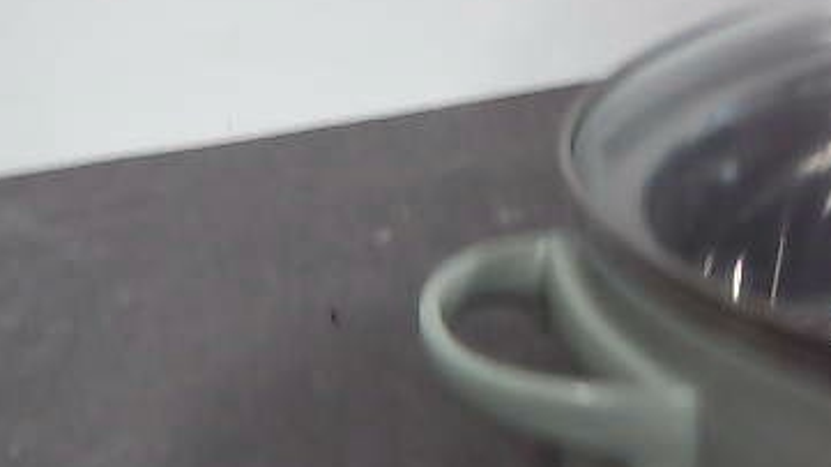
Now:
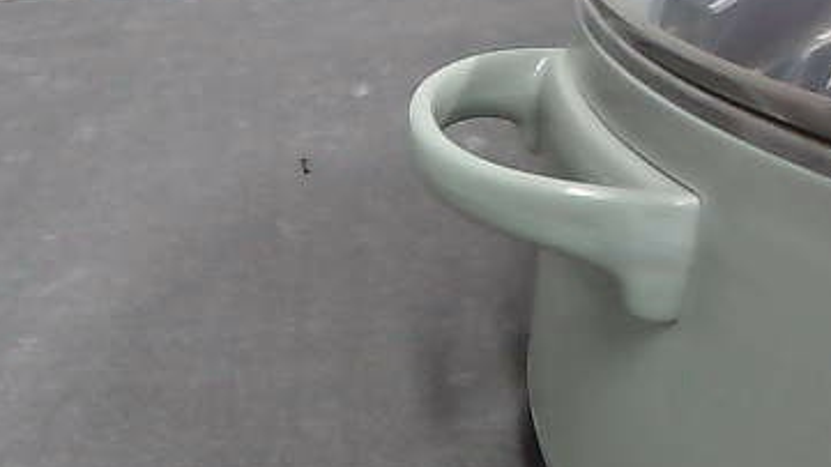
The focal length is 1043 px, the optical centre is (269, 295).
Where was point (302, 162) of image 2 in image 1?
[331, 313]
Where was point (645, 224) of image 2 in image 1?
[646, 416]
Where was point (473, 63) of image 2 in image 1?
[475, 256]
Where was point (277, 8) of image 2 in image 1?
[297, 158]
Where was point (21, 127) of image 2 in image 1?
[61, 297]
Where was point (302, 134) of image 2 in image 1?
[330, 285]
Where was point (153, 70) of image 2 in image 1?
[183, 230]
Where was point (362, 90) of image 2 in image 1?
[384, 237]
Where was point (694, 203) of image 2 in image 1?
[690, 397]
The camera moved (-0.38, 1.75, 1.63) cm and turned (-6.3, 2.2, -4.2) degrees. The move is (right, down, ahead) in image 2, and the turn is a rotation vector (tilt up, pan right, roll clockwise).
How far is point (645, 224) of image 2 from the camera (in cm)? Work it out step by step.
In image 1: (646, 416)
Lens distortion: small
Corrected for the turn = (646, 416) rotated by (6.3, -2.2, 4.2) degrees = (593, 325)
Disparity in y = 325 - 224 = 101 px
Pixels from centre = 325 - 295 = 30 px
Depth = (focal length × move down - pixels from centre × move ahead) / disparity = (1043 × 1.75 - 30 × 1.63) / 101 = (1825.25 - 48.9) / 101 = 1776.35 / 101 = 17.6 cm
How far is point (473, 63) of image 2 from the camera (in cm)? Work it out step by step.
In image 1: (475, 256)
Lens distortion: small
Corrected for the turn = (475, 256) rotated by (6.3, -2.2, 4.2) degrees = (442, 155)
Disparity in y = 155 - 63 = 92 px
Pixels from centre = 155 - 295 = -140 px
Depth = (focal length × move down - pixels from centre × move ahead) / disparity = (1043 × 1.75 - (-140) × 1.63) / 92 = (1825.25 - (-228.2)) / 92 = 2053.45 / 92 = 22.3 cm
